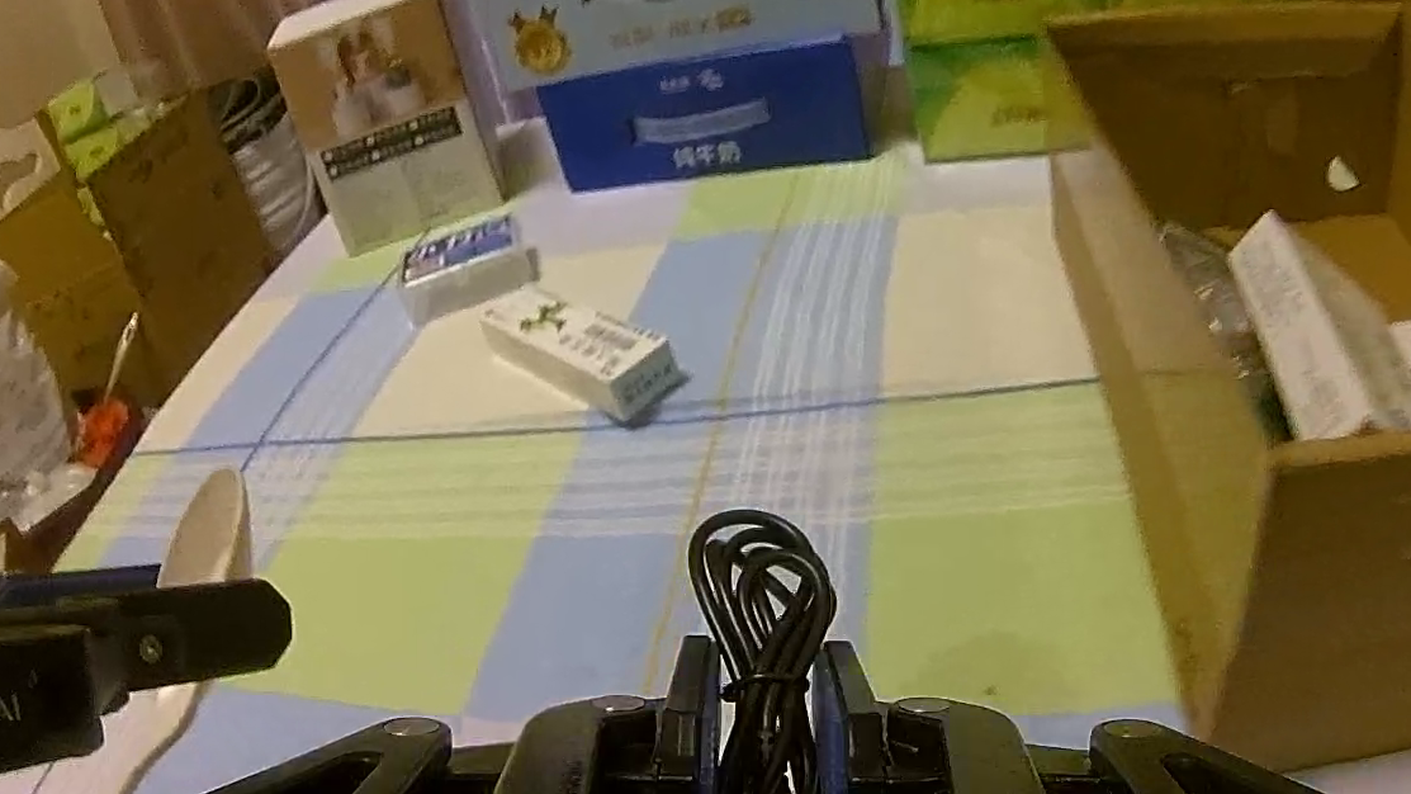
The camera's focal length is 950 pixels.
Question: Does the white carton at 593,357 measure less than 21 millimetres in width? Write 1 for yes and 0 for no.
Answer: 0

Question: Would getting the white carton at 593,357 to the brown cardboard box at 1376,591 involve moving it closer to the camera or farther from the camera?
Answer: closer

Question: To get the white carton at 593,357 onto the brown cardboard box at 1376,591, is the required image direction down or up?
Answer: down

Question: From the camera's view, to reach the brown cardboard box at 1376,591, which way must the white carton at 593,357 travel horizontally?
Answer: right

